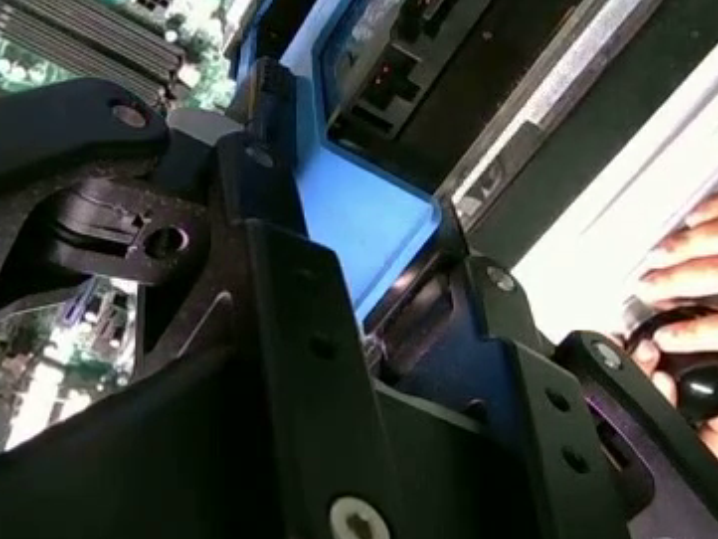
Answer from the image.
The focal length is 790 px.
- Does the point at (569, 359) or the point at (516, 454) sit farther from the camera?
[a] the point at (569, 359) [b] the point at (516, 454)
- a
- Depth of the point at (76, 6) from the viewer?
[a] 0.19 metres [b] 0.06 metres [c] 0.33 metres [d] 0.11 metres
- c
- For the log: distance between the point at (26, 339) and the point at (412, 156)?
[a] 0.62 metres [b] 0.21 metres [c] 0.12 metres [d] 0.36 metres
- d
